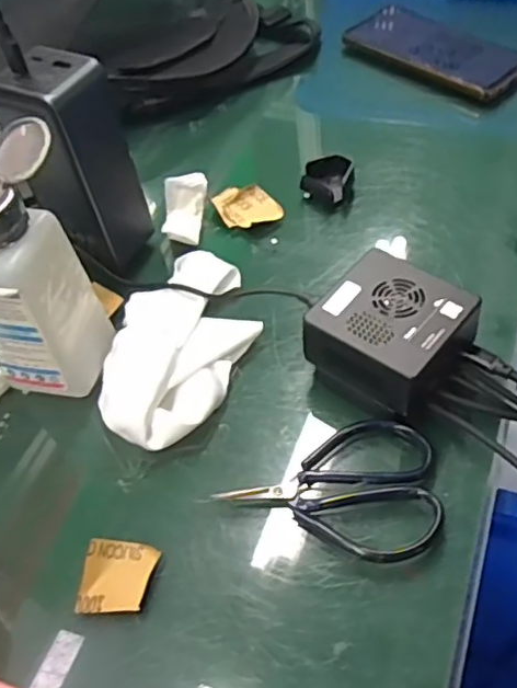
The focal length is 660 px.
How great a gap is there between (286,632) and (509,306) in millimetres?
257

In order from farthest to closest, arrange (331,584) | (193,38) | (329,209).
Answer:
(193,38) → (329,209) → (331,584)

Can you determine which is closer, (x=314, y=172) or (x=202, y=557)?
(x=202, y=557)

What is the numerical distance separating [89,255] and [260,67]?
0.273 metres

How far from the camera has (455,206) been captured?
1.636 feet

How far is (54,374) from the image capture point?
391 mm

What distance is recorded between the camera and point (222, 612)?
1.025ft

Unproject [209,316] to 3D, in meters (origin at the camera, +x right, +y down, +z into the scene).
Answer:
(-0.031, -0.017, 0.443)

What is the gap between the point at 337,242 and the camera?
48.2 centimetres

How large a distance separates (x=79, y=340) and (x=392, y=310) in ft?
0.593

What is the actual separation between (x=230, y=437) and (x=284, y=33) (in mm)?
469

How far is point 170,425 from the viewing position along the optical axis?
0.380 m

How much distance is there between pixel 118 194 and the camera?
1.488 feet

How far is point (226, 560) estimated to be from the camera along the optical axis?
13.06 inches

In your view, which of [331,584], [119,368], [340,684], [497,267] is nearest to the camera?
[340,684]

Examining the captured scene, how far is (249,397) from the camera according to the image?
1.311 ft

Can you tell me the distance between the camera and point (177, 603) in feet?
1.047

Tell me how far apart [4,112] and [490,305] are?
0.316 metres

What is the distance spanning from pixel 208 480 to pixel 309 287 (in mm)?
157

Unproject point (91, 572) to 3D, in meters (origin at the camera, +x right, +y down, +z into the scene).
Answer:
(-0.084, 0.116, 0.331)

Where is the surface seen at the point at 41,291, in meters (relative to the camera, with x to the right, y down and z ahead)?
(-0.112, -0.025, 0.356)

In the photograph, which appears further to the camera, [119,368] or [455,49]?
[455,49]

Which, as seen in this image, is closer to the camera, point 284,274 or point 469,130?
point 284,274
